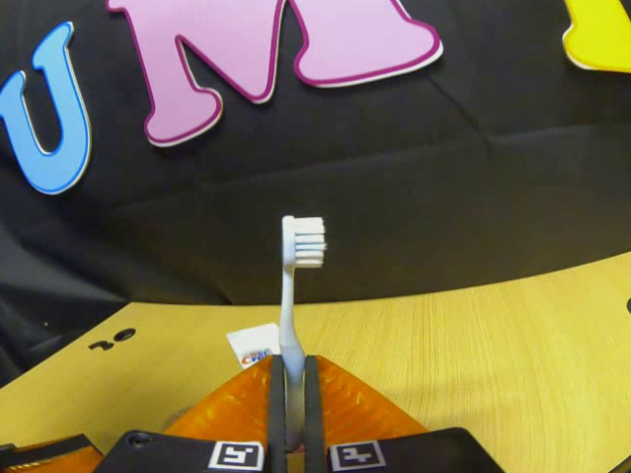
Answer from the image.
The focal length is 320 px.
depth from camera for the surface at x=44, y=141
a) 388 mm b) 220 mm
a) 388 mm
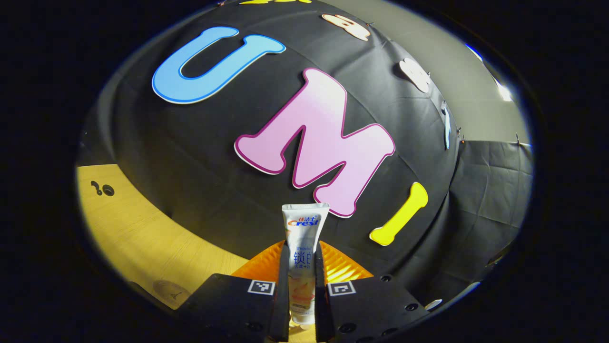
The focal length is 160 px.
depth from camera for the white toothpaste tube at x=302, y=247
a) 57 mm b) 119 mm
b) 119 mm
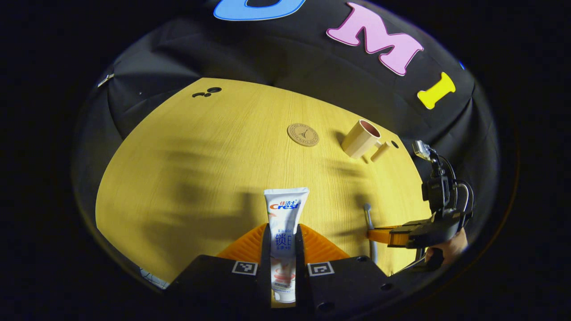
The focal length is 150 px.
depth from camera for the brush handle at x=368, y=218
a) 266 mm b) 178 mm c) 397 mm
a) 266 mm
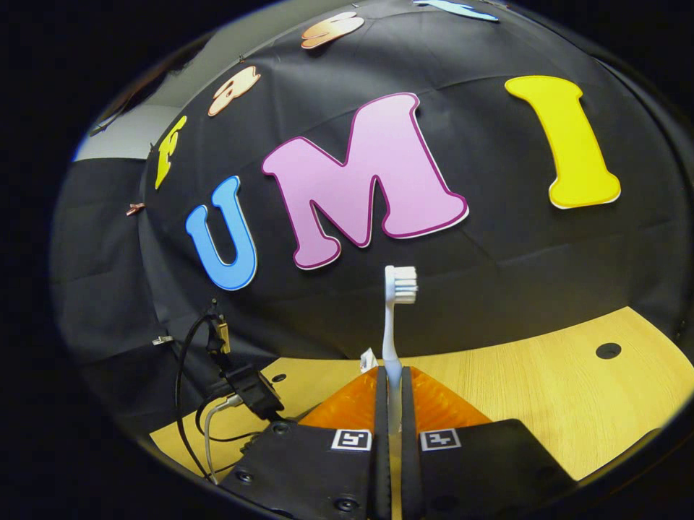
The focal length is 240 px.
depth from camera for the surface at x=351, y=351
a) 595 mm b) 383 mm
a) 595 mm
